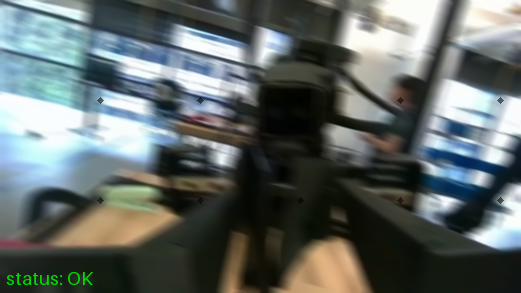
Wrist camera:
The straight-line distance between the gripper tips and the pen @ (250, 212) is two centimetres.
